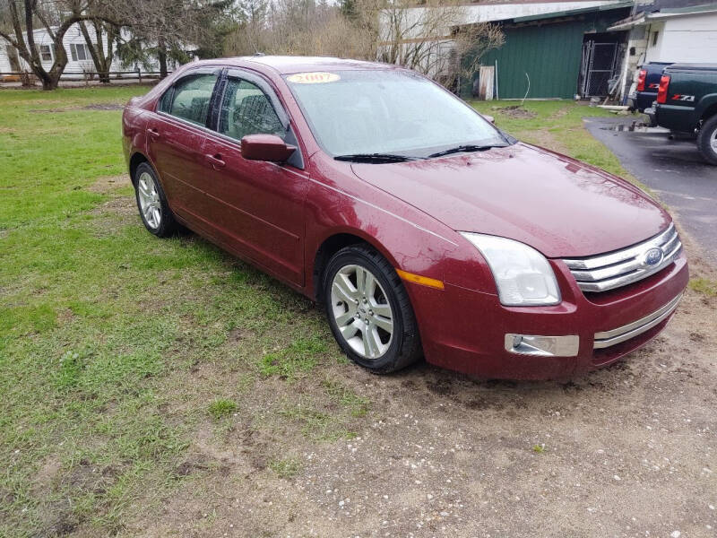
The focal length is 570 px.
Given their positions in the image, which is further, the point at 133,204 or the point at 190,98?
the point at 133,204

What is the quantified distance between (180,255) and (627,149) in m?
8.43

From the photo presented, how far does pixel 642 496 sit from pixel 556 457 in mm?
374

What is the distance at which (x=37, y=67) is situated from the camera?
88.5ft

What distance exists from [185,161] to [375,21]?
17275mm

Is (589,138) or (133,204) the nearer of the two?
(133,204)

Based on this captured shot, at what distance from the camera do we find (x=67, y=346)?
3.66 metres

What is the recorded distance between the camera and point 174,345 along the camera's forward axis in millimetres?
3641

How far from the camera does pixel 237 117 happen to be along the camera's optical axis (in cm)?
410

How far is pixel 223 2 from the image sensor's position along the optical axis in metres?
32.5

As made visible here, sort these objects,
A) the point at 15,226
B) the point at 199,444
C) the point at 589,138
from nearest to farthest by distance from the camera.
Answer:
the point at 199,444 < the point at 15,226 < the point at 589,138

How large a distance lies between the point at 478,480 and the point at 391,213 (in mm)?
1330

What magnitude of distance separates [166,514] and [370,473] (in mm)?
870

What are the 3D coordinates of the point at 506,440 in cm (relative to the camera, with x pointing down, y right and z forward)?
(82, 71, 275)

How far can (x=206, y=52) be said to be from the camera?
32688mm

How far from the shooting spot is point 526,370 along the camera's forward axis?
9.05 feet

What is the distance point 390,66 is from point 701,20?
1514 cm

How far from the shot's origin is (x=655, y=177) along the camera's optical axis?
7992mm

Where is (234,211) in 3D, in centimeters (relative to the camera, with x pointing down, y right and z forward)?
(-41, -88, 409)

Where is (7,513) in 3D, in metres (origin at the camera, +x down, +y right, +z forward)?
(1.01, -1.45, 2.37)

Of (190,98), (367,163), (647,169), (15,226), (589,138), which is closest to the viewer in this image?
(367,163)

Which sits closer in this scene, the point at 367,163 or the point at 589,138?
the point at 367,163

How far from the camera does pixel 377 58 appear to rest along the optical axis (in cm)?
2069
